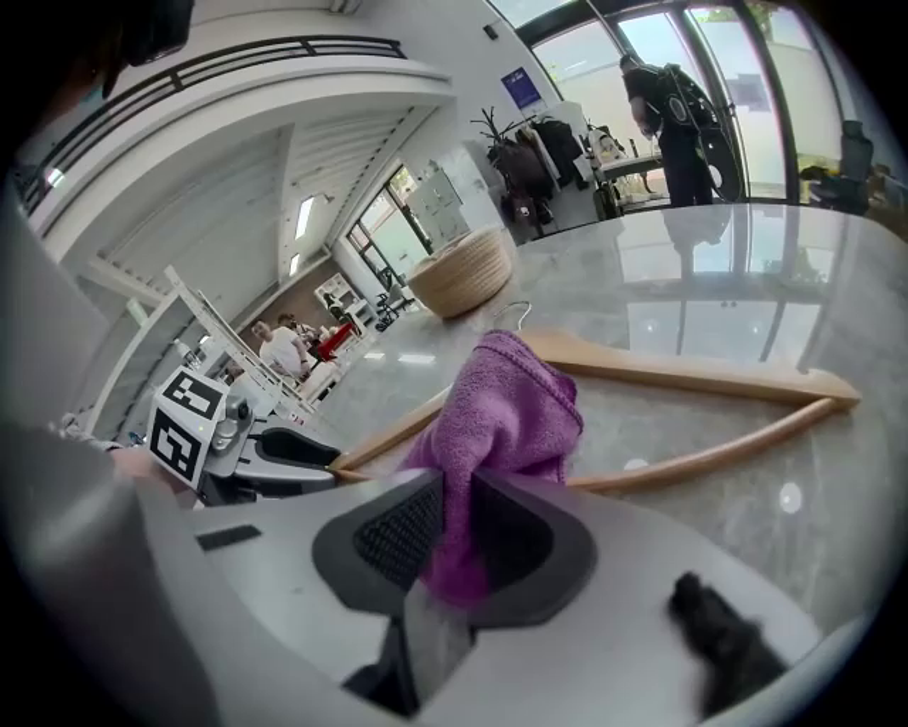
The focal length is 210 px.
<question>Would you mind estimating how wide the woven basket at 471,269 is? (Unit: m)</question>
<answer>0.098 m</answer>
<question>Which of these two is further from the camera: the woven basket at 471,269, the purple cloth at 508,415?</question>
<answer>the woven basket</answer>
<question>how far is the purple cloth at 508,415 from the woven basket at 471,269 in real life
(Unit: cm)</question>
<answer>25.9 cm</answer>
